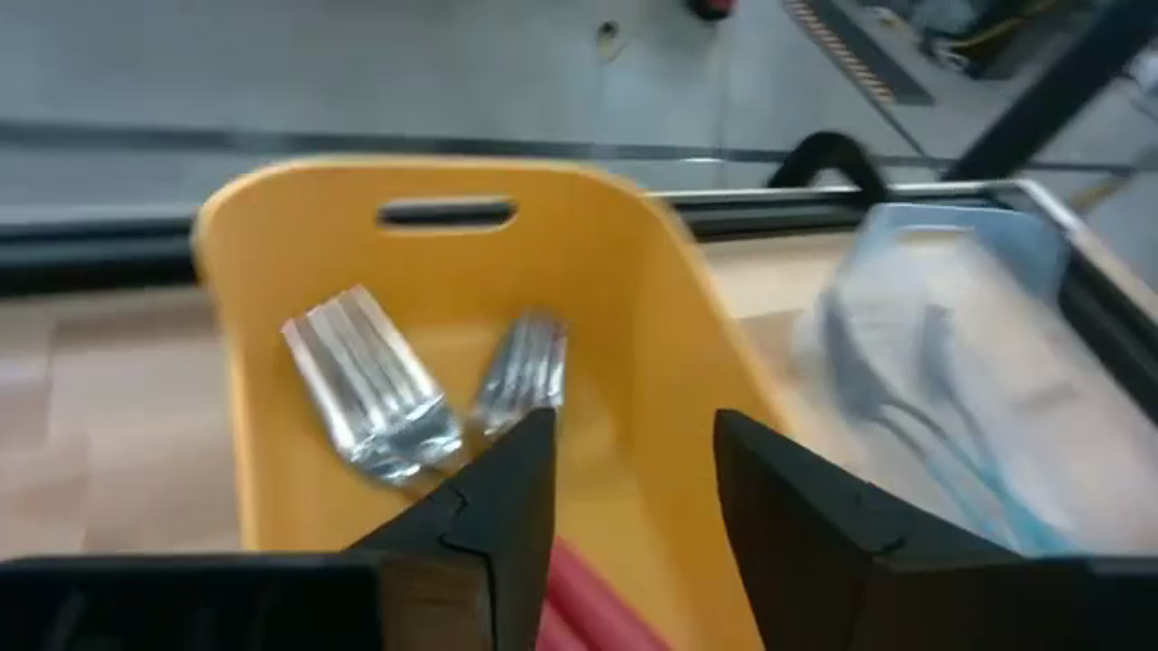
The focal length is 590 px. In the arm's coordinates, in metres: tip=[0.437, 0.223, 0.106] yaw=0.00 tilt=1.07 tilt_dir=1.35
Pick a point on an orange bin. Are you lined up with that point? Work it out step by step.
Orange bin: pixel (588, 255)
Where the gripper would land if lowered straight down: (493, 588)
Error right in the image: about 0.012 m
Error up in the image: about 0.105 m
Image right, in the arm's axes = (cos(yaw), sin(yaw)) = (cos(0.00), sin(0.00)) = (1.000, 0.000)
Image up, in the arm's axes = (-sin(yaw), cos(yaw)) = (0.000, 1.000)
Move = error right * image right + error up * image up = 0.012 * (1.000, 0.000) + 0.105 * (0.000, 1.000) = (0.012, 0.105) m
Goal = tip + move = (0.437, 0.223) + (0.012, 0.105) = (0.449, 0.328) m
Distance to move = sqrt(0.012^2 + 0.105^2) = 0.106 m
Lined up (within 0.02 m)? 0.106 >= 0.02, so no
